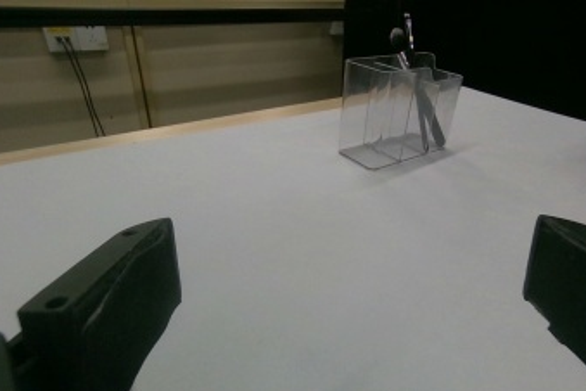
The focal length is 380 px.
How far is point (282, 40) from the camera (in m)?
1.61
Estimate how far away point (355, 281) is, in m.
0.25
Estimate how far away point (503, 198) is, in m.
0.36
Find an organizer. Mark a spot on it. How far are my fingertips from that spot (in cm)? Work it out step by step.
Where the fingertips would meet: at (347, 232), depth ≈ 11.4 cm
Organizer: at (400, 99), depth ≈ 36.2 cm
Forward = object depth − fingertip depth = 36.2 − 11.4 = 24.8 cm
Right of the fingertips ≈ 7.2 cm
Down from the fingertips ≈ -11.2 cm
Total distance = √(forward² + right² + down²) = √(24.8² + 7.2² + (-11.2)²) = 28.1 cm
